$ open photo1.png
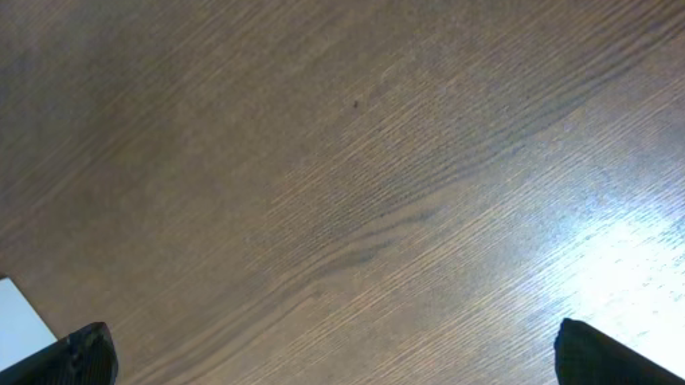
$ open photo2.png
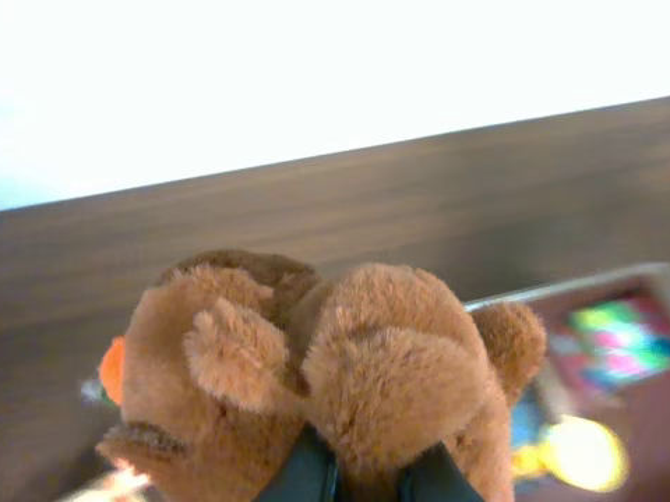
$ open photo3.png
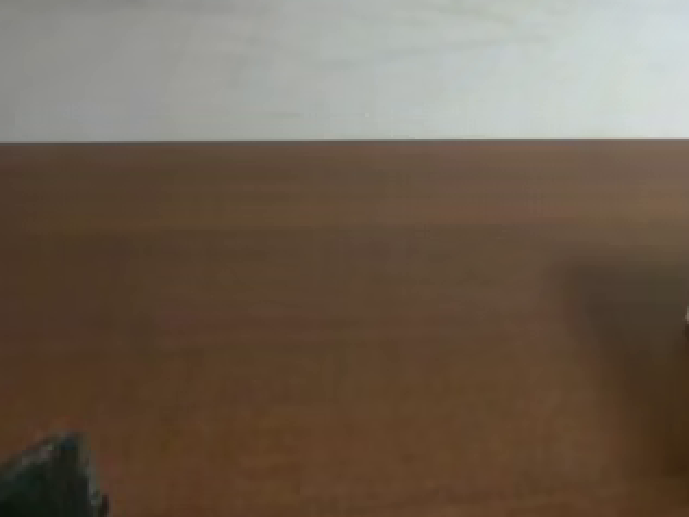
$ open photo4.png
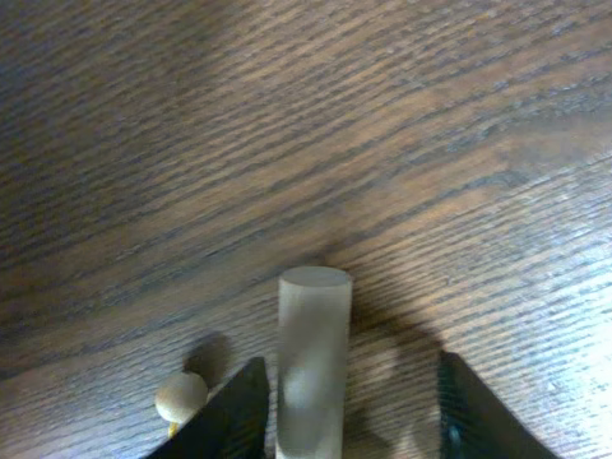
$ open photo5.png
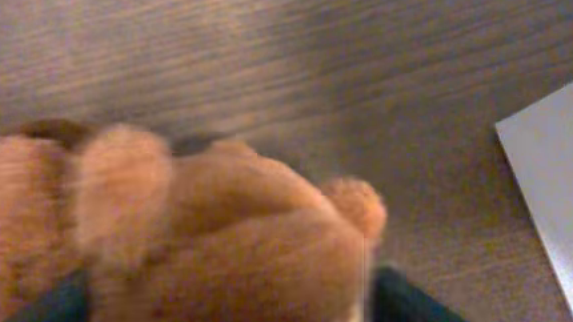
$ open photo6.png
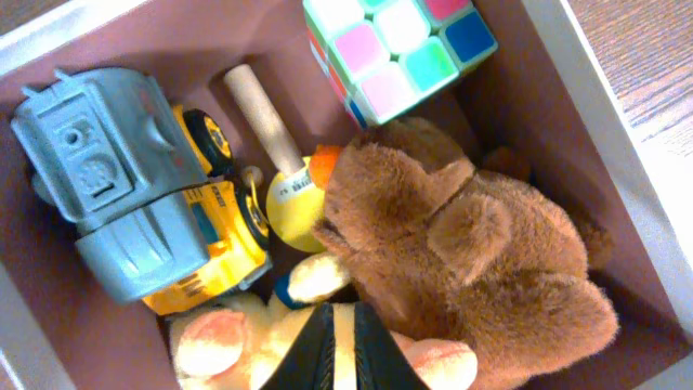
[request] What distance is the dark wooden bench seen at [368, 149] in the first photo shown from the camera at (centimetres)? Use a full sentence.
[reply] The camera depth at the dark wooden bench seen at [368, 149] in the first photo shown is 31cm.
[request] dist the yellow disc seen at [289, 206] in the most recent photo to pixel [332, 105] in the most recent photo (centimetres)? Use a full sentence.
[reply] Pixel [332, 105] in the most recent photo lies at a distance from the yellow disc seen at [289, 206] in the most recent photo of about 6cm.
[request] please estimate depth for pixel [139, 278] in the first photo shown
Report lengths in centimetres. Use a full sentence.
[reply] From the lens, pixel [139, 278] in the first photo shown is about 32cm away.
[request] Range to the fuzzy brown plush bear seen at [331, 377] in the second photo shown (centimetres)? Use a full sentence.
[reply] Relative to the camera, the fuzzy brown plush bear seen at [331, 377] in the second photo shown sits at a depth of 8cm.
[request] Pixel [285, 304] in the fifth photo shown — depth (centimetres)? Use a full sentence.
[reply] Pixel [285, 304] in the fifth photo shown is at a depth of 7cm.
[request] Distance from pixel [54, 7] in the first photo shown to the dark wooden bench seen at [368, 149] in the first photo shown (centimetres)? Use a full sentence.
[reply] The Euclidean distance from the dark wooden bench seen at [368, 149] in the first photo shown to pixel [54, 7] in the first photo shown measures 25cm.
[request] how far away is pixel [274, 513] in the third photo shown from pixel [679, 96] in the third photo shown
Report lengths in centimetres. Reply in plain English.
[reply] Straight-line distance, pixel [679, 96] in the third photo shown to pixel [274, 513] in the third photo shown: 52cm.
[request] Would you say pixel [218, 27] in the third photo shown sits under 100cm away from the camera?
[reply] yep
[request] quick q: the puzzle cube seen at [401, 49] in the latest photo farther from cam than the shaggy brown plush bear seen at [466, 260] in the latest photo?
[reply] yep
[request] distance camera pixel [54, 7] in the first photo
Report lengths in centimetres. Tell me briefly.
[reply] The depth of pixel [54, 7] in the first photo is 30cm.
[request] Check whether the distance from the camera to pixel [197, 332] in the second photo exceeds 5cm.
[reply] yep
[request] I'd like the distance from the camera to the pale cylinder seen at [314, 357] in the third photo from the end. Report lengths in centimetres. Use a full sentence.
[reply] The distance between the lens and the pale cylinder seen at [314, 357] in the third photo from the end is 9cm.
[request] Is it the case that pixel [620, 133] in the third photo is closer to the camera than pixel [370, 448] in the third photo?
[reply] nope
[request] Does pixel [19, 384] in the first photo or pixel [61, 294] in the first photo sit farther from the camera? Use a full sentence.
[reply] Ranking pixel [19, 384] in the first photo and pixel [61, 294] in the first photo by depth, the farther comes out as pixel [61, 294] in the first photo.
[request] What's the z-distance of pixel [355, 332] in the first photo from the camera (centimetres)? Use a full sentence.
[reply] The camera is separated from pixel [355, 332] in the first photo by 32cm.
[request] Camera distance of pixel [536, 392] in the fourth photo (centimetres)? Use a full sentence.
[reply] The distance between the lens and pixel [536, 392] in the fourth photo is 9cm.
